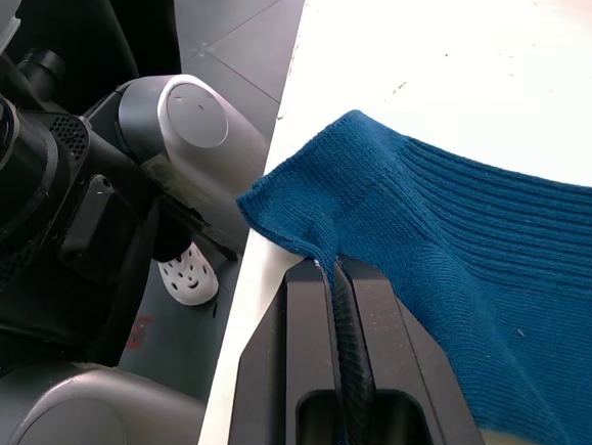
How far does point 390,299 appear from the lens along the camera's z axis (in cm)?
7.3

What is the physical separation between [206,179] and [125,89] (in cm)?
8.8

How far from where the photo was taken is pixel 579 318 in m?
0.103

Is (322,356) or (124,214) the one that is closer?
(322,356)

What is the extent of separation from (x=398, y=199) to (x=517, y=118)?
0.208 feet

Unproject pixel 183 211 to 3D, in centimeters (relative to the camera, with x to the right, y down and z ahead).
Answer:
(-9.5, -0.9, 33.5)

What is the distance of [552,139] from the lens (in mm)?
131

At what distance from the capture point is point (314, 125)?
147mm

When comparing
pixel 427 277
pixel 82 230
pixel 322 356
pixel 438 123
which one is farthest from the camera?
pixel 82 230

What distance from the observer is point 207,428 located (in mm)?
97

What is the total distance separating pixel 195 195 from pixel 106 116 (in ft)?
0.285

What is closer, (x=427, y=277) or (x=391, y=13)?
(x=427, y=277)

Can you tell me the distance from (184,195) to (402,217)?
245 millimetres

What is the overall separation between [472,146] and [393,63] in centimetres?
5.1

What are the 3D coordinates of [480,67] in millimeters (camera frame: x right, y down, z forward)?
(71, -60, 155)

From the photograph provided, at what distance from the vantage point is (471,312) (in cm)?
9.8

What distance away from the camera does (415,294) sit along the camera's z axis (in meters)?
0.101

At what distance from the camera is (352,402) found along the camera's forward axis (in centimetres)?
6.5

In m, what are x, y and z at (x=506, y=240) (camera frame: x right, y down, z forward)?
(0.059, 0.005, 0.113)

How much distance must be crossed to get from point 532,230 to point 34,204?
0.210 metres

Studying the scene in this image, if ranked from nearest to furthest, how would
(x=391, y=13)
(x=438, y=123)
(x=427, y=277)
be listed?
(x=427, y=277), (x=438, y=123), (x=391, y=13)

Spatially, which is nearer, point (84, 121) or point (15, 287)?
point (15, 287)

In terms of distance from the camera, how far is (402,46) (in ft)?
0.539
